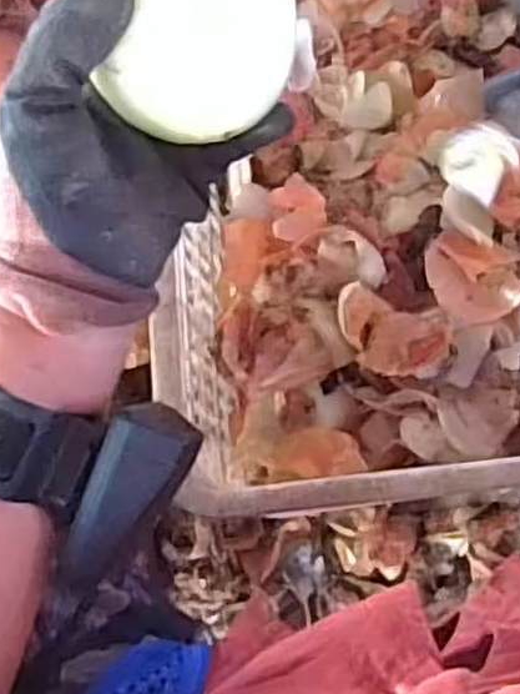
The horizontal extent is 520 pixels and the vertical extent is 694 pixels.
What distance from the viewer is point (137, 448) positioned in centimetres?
34.0

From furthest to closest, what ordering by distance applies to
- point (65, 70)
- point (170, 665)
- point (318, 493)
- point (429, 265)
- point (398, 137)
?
point (398, 137)
point (429, 265)
point (318, 493)
point (170, 665)
point (65, 70)

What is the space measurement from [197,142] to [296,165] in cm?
38.3

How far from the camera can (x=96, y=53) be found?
12.72 inches

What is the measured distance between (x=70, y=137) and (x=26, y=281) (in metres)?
0.057

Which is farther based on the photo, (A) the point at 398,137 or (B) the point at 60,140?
(A) the point at 398,137

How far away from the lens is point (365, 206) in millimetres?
686

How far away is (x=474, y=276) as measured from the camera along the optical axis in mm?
637

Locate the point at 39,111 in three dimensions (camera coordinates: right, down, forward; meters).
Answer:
(-0.082, -0.088, 0.324)

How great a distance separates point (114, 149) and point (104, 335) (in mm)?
76

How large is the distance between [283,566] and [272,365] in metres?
0.227

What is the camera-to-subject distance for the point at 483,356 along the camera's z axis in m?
0.666

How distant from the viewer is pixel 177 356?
1.836 feet

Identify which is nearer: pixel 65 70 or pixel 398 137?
pixel 65 70

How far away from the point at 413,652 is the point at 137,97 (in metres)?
0.242

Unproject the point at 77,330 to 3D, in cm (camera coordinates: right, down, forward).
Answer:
(-6.9, -0.7, 34.0)

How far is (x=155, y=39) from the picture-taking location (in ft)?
1.102

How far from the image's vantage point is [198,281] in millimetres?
639

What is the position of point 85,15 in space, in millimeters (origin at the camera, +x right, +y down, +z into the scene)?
(-65, -123, 316)

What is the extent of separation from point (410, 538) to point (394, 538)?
0.049 feet

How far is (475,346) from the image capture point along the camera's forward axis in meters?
0.660

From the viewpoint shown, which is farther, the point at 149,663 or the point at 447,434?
the point at 447,434

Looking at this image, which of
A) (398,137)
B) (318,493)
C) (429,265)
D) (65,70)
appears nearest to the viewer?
(65,70)
